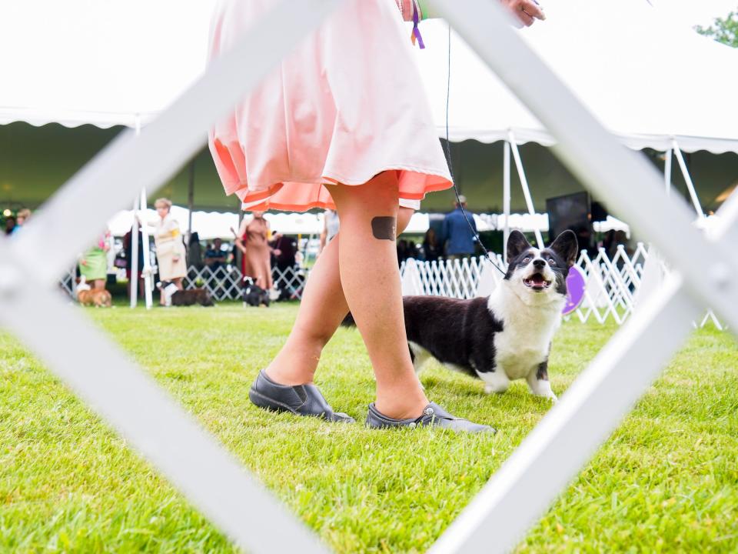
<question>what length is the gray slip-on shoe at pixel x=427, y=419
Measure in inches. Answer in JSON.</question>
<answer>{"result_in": 9.9}</answer>
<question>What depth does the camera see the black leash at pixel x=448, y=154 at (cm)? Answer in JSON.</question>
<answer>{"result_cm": 220.5}</answer>
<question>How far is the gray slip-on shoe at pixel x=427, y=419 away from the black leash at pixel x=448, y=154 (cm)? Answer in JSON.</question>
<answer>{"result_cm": 62.9}</answer>
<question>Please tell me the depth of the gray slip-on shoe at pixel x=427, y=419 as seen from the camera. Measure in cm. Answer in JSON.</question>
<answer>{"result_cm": 191.1}</answer>
